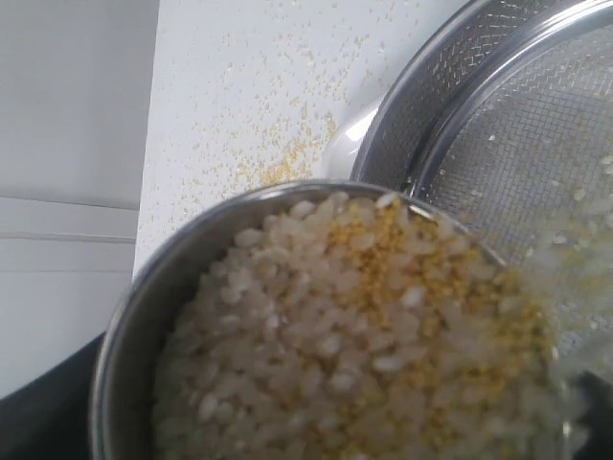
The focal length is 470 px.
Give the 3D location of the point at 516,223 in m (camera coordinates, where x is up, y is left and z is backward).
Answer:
(-0.006, -0.092, -0.206)

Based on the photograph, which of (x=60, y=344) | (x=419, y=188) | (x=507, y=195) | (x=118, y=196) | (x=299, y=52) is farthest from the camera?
(x=118, y=196)

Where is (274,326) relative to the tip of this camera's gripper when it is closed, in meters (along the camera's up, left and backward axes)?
(0.011, 0.007, 0.036)

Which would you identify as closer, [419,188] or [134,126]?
[419,188]

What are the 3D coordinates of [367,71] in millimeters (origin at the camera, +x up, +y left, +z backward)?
(85, -38, -292)

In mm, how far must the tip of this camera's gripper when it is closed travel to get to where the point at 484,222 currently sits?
128

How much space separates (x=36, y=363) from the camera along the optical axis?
839 millimetres

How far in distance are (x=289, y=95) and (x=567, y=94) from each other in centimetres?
19.5

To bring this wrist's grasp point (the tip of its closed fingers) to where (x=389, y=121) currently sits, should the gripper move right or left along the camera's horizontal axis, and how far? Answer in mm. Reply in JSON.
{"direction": "right", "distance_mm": 36}

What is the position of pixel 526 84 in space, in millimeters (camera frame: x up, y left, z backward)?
(54, -95, -205)

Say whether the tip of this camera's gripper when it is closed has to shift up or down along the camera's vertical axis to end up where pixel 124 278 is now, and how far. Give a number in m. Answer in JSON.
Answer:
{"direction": "down", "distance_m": 0.108}

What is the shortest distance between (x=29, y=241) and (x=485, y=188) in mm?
836

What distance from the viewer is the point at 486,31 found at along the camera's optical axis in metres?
0.192

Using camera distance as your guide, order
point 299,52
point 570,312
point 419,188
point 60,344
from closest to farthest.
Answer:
point 570,312
point 419,188
point 299,52
point 60,344

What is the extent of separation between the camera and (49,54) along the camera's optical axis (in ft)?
2.759

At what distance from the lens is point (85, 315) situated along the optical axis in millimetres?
901

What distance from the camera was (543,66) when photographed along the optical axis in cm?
20.1

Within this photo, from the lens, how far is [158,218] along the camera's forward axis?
47.6 cm

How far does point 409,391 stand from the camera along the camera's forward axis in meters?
0.075

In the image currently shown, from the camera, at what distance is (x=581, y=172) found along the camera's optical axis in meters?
0.189

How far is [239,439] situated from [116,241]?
0.955 meters

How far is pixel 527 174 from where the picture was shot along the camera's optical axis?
0.204 meters

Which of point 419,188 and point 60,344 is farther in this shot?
point 60,344

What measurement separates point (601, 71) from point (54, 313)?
917 millimetres

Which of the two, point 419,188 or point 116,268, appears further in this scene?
point 116,268

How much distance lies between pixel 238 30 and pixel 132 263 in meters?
0.690

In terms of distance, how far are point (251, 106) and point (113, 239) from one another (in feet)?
2.197
